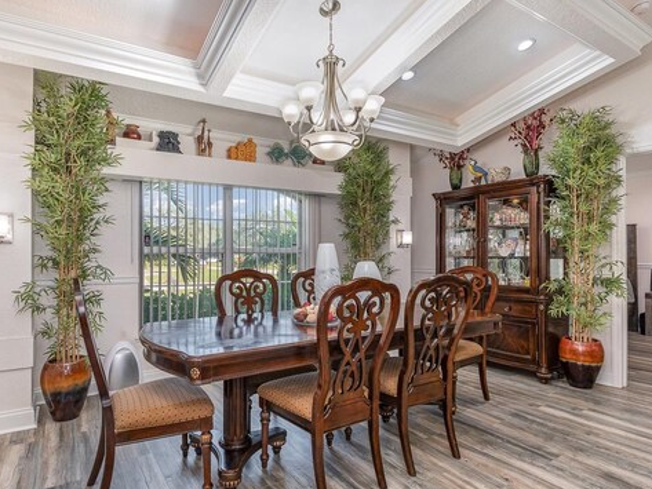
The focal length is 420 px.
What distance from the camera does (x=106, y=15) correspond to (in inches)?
105

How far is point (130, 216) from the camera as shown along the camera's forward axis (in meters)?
3.86

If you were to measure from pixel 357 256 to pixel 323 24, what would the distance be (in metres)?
2.58

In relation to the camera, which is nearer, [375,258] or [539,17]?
[539,17]

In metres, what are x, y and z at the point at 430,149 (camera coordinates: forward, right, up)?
(5.55, 1.34, 1.24)

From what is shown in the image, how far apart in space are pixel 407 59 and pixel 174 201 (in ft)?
8.23

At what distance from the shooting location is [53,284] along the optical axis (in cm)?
343

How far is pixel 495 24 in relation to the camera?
3533mm

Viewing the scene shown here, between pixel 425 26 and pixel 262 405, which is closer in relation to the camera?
pixel 262 405

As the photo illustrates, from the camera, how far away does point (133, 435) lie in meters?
1.94

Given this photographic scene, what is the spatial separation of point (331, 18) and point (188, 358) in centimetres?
251

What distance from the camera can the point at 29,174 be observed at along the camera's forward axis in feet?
9.55

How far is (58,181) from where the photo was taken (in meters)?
2.81

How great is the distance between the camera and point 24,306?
9.52 feet

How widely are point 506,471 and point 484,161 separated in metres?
3.72

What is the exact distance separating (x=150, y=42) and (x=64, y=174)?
3.74 feet

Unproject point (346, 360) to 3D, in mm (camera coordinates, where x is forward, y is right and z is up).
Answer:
(2119, 97, -575)

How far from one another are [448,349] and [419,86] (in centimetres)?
273

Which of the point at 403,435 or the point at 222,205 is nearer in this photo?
the point at 403,435

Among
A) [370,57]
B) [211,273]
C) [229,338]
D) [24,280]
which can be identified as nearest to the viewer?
[229,338]

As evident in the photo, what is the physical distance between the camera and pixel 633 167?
6238 mm

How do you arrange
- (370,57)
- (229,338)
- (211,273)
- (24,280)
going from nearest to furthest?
1. (229,338)
2. (24,280)
3. (370,57)
4. (211,273)

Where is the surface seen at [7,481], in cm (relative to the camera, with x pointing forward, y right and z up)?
(219, -174, -129)
